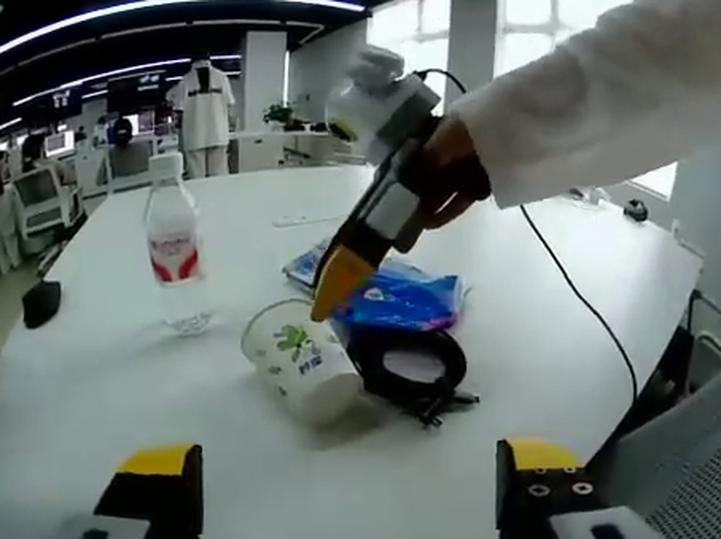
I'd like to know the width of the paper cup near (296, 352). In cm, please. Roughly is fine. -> 6cm
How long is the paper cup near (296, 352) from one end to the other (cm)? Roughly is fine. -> 10cm
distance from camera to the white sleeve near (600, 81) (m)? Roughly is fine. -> 0.13m
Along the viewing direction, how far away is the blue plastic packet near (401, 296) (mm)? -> 339mm
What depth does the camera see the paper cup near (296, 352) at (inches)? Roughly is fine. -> 9in
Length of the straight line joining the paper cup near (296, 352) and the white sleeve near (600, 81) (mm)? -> 276mm
